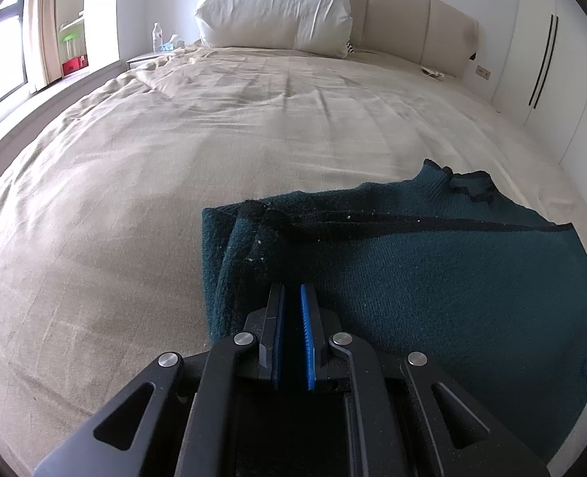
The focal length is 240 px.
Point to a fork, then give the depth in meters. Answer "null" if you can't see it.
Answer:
null
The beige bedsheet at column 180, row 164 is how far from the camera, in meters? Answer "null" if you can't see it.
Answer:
0.183
